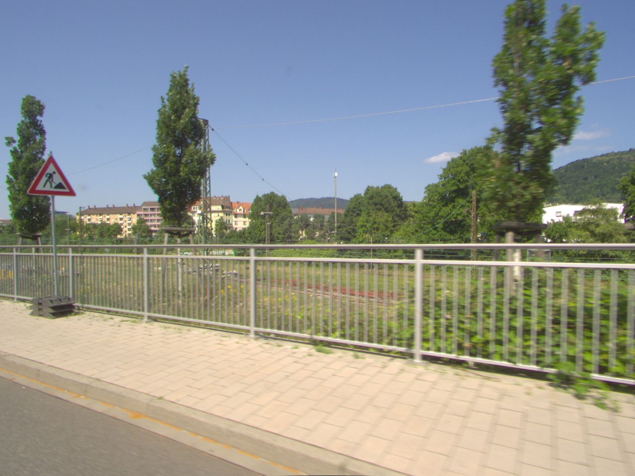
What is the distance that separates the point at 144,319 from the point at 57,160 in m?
3.43

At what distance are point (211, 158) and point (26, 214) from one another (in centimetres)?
785

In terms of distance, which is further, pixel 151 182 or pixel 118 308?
pixel 151 182

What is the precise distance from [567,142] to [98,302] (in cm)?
870

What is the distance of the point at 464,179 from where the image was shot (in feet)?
256

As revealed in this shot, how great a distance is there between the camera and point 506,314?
4762 millimetres

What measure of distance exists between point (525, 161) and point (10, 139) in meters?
14.3

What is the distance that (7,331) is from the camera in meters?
6.32

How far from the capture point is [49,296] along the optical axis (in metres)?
8.88

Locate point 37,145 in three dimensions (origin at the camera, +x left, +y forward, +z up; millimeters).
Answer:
(8973, 12706, 2842)

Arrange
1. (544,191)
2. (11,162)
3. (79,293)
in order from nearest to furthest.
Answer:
(544,191), (79,293), (11,162)

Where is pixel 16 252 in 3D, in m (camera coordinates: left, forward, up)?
(7.20, 9.44, -0.33)

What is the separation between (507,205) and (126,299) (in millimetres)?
7927

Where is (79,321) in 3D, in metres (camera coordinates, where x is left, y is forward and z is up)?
(4.18, 6.91, -1.41)

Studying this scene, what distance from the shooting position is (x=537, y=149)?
4.81 metres

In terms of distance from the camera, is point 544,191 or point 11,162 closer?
point 544,191

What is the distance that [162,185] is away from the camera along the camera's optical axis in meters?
8.47

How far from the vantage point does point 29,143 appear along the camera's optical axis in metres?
12.7

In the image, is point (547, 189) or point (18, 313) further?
point (18, 313)

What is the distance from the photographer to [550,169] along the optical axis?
483 centimetres

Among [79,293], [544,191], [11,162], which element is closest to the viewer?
[544,191]

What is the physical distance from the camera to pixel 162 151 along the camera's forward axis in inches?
330

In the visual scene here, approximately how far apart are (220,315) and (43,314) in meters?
3.40
